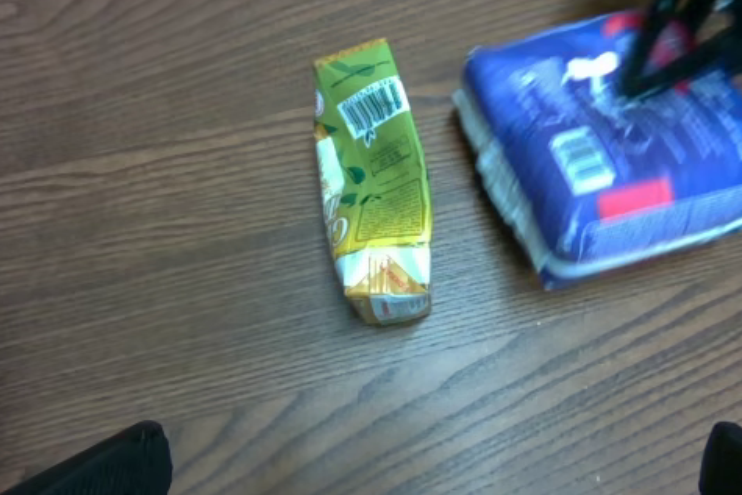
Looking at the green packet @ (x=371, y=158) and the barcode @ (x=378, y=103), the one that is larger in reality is the green packet.
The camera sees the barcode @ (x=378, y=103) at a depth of 24.0cm.
